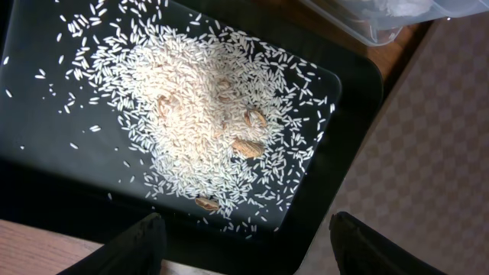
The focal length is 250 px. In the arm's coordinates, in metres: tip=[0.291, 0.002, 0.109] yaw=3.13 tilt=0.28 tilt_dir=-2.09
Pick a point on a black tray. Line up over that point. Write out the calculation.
Black tray: at (55, 203)
Spot straight below the gripper: (226, 150)
Offset right in the image ≈ -0.129 m
Offset up in the image ≈ -0.034 m
Image right, in the arm's axes = (cos(yaw), sin(yaw)) = (cos(3.13), sin(3.13)) = (-1.000, 0.012)
Image up, in the arm's axes = (-sin(yaw), cos(yaw)) = (-0.012, -1.000)
Move = offset right × image right + offset up × image up = -0.129 × (-1.000, 0.012) + (-0.034) × (-0.012, -1.000) = (0.129, 0.032) m
Goal = tip + move = (0.291, 0.002) + (0.129, 0.032) = (0.420, 0.034) m
Distance to move = √(0.129² + 0.032²) = 0.133 m
Lined up before moving (within 0.02 m)? 0.133 ≥ 0.02, so no
